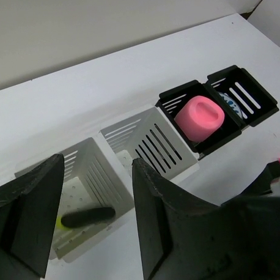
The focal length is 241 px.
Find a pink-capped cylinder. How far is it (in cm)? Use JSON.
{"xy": [200, 118], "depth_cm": 24.5}
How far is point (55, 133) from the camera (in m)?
0.338
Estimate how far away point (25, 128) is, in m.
0.331
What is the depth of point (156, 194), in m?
0.086
